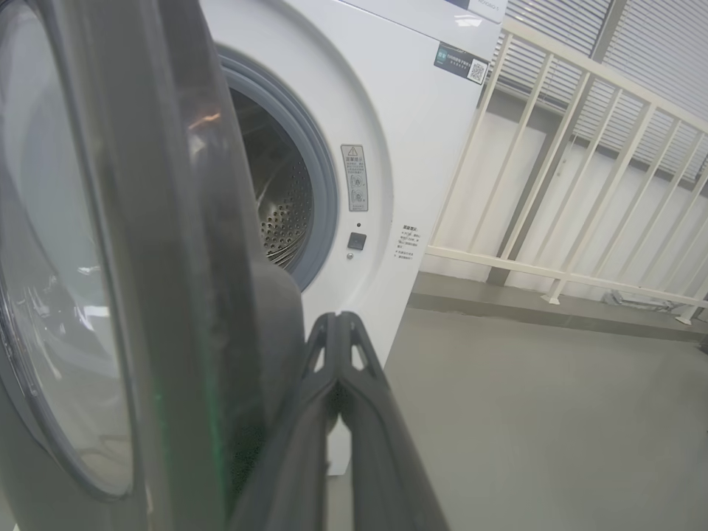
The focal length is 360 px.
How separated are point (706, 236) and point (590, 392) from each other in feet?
4.08

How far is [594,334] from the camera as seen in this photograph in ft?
5.24

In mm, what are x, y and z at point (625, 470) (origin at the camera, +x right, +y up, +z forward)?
(642, -486, 854)

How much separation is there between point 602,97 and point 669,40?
42.4cm

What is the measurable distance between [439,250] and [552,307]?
2.085 ft

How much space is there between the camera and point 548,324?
1558 mm

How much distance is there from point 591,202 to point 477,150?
22.23 inches

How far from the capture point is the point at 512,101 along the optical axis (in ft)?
4.26

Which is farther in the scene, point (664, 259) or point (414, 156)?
point (664, 259)

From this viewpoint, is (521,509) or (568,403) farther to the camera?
(568,403)

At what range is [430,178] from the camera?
1.419 feet

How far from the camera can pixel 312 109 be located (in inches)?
15.06

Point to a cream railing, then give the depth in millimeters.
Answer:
(613, 148), 1415 millimeters

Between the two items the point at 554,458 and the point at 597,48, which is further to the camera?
the point at 597,48

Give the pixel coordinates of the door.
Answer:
(171, 222)

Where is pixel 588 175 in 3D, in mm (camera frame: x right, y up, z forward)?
(930, 357, 1439)

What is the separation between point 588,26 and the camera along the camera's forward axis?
1.27 m

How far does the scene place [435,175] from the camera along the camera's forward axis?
0.43m

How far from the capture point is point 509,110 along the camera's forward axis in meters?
1.31
